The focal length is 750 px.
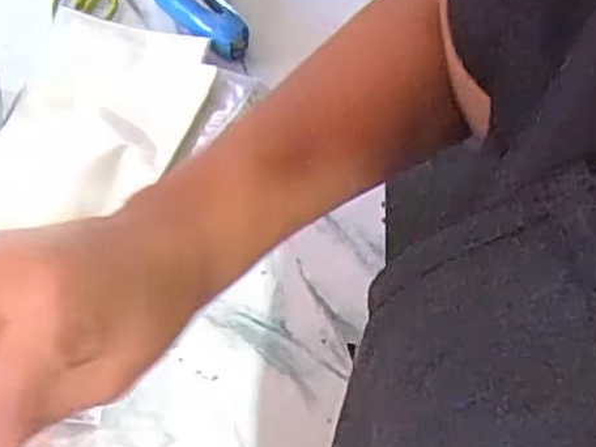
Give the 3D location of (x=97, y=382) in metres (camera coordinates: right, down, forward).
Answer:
(-0.069, 0.055, 0.255)

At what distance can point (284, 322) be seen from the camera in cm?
60.1

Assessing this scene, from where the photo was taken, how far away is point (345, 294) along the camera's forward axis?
0.62 metres

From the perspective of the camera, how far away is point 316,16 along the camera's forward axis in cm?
89.2

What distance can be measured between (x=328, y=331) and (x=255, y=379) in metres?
0.07

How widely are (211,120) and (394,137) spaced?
0.34 m

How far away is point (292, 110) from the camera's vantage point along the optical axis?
343 mm

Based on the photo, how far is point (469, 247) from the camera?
23.8cm

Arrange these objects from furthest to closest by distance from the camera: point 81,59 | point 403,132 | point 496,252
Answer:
1. point 81,59
2. point 403,132
3. point 496,252

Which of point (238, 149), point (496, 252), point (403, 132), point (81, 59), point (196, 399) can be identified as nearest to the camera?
point (496, 252)

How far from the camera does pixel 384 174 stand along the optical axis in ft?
1.19

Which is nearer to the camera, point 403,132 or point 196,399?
point 403,132

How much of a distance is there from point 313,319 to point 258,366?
58 mm

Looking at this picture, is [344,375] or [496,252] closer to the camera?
[496,252]

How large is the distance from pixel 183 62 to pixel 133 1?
0.11m

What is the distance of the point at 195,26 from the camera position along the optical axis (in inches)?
28.44

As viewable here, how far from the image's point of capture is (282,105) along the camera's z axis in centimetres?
34.5

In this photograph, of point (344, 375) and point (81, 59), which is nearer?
point (344, 375)

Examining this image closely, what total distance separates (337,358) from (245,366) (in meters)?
0.07

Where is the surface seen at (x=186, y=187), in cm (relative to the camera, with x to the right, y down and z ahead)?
(-4.6, -1.4, 30.2)

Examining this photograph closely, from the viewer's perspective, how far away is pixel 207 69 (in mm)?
695

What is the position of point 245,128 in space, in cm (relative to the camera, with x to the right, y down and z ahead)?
(-2.4, -4.2, 33.1)

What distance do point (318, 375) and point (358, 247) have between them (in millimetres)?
115
